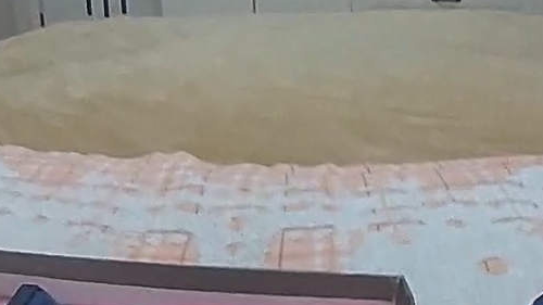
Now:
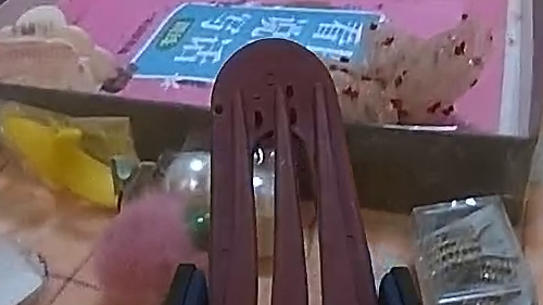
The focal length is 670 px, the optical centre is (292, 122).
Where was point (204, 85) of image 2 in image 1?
out of view
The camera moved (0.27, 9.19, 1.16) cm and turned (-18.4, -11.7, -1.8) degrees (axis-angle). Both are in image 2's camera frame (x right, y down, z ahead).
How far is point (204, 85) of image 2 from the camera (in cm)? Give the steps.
Match in image 1: out of view, so can't triangulate
Estimated depth ≈ 31.7 cm
